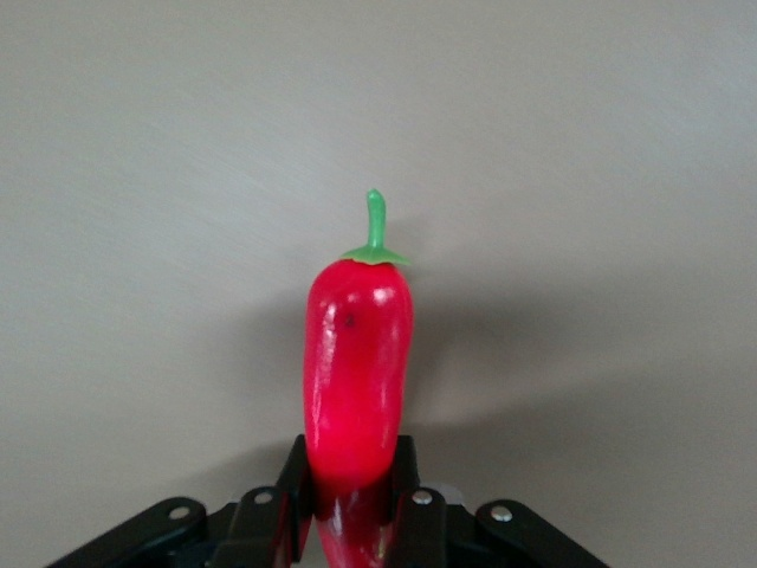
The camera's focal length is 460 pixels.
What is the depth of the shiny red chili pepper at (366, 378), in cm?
13.3
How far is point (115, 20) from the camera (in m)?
0.159
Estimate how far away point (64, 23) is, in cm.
15.9
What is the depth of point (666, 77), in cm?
16.7
